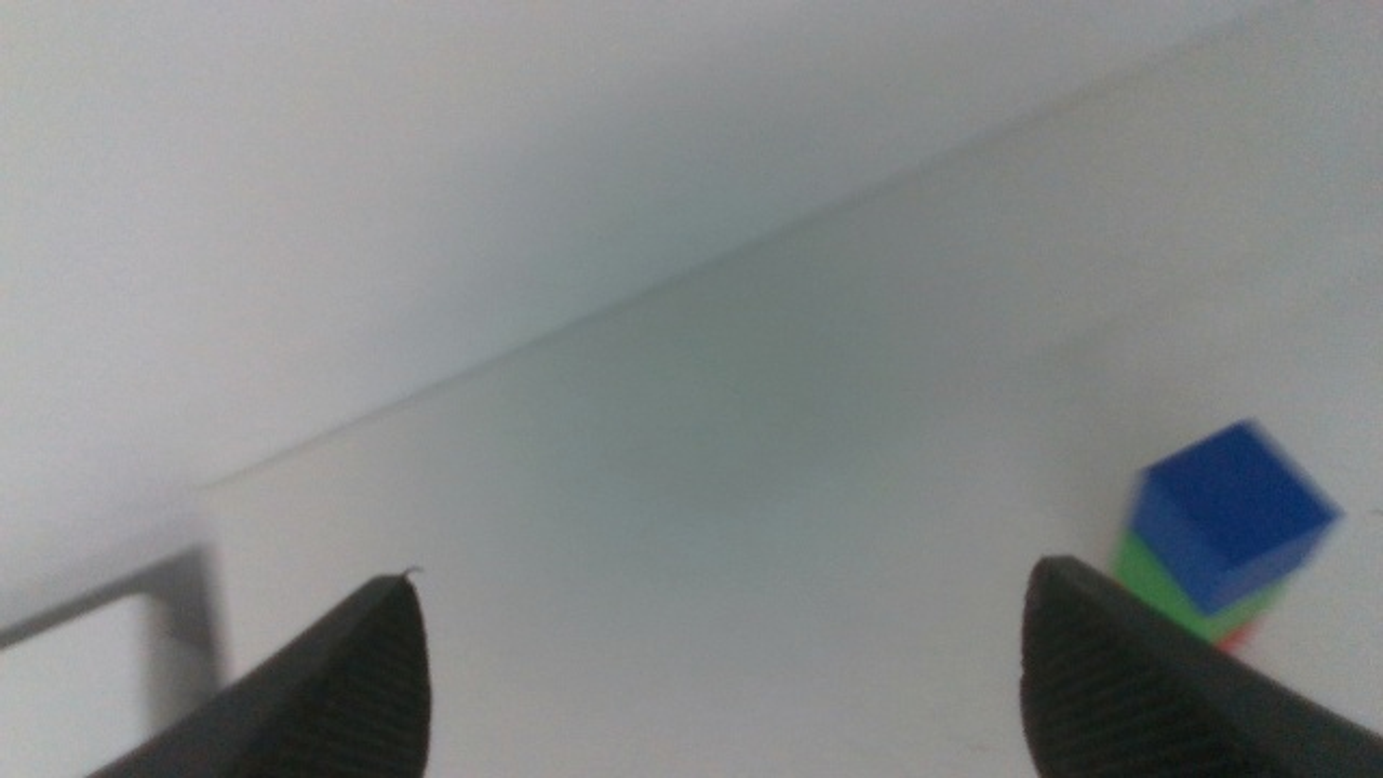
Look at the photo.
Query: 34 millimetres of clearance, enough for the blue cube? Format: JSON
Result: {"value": false}
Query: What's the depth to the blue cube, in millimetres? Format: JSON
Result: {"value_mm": 364}
